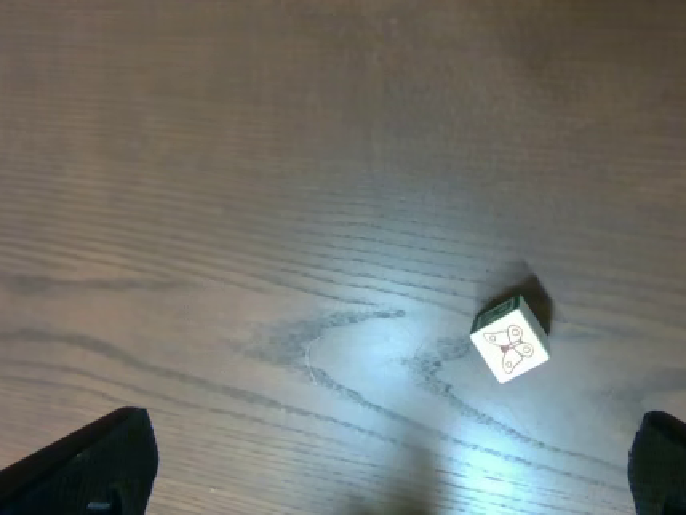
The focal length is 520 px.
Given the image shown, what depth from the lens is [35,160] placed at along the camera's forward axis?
0.369m

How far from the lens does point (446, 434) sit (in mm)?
311

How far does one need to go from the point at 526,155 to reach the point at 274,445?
0.802 ft

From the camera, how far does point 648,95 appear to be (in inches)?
9.50

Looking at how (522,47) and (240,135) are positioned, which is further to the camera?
(240,135)

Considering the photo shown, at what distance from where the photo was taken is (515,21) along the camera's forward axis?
0.255 m

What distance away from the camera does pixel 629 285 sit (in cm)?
26.1

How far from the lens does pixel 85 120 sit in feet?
1.149

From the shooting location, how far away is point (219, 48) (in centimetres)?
31.1

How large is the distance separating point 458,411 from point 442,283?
79mm

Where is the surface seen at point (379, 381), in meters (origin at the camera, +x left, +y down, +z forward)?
(-0.023, 0.076, 0.318)

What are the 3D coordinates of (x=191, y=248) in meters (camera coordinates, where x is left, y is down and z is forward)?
(0.096, -0.006, 0.343)

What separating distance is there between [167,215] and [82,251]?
0.247ft

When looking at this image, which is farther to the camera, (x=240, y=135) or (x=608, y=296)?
(x=240, y=135)

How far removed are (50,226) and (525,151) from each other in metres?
0.319

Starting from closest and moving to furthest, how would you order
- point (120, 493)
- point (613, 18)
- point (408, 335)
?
point (120, 493)
point (613, 18)
point (408, 335)

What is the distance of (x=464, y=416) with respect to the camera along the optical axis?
30.5 centimetres

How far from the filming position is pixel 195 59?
0.317 meters

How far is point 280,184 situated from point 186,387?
6.25 inches

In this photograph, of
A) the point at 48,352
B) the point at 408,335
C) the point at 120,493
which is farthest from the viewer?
the point at 48,352

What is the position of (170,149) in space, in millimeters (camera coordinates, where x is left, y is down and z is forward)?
(107, -67, 334)

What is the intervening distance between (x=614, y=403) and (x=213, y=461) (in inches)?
10.46

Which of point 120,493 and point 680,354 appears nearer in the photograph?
point 120,493
